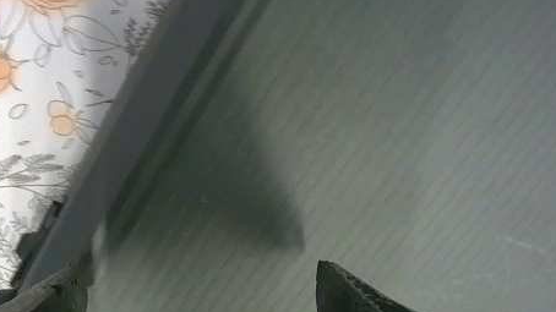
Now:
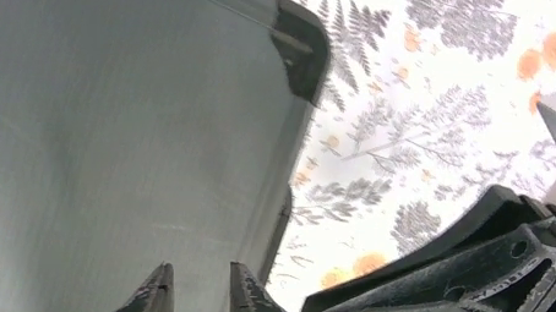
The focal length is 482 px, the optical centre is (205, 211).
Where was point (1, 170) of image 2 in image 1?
[350, 106]
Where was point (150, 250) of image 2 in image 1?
[484, 268]
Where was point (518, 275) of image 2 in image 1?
out of view
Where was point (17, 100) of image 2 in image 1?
[416, 1]
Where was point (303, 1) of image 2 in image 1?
out of view
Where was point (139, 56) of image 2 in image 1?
out of view
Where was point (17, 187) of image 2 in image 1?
[360, 138]
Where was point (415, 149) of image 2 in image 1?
out of view
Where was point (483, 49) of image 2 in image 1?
out of view
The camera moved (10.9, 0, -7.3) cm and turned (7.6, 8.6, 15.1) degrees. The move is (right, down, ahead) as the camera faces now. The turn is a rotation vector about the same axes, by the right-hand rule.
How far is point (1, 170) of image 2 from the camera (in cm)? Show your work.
In image 1: (350, 106)
Lens distortion: small
Without the rotation = (350, 106) rotated by (-7.6, -8.6, -15.1) degrees = (250, 150)
Parallax in x = 250 − 1 = 249 px
Pixels from centre = 250 − 205 = 45 px
Depth = (focal length × move right − pixels from centre × move ahead) / parallax = (482 × 10.9 − 45 × (-7.3)) / 249 = (5253.8 − (-328.5)) / 249 = 5582.3 / 249 = 22.4 cm
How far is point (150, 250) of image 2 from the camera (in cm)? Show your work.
In image 1: (484, 268)
Lens distortion: small
Without the rotation = (484, 268) rotated by (-7.6, -8.6, -15.1) degrees = (411, 265)
Parallax in x = 411 − 150 = 261 px
Pixels from centre = 411 − 205 = 206 px
Depth = (focal length × move right − pixels from centre × move ahead) / parallax = (482 × 10.9 − 206 × (-7.3)) / 261 = (5253.8 − (-1503.8)) / 261 = 6757.6 / 261 = 25.9 cm
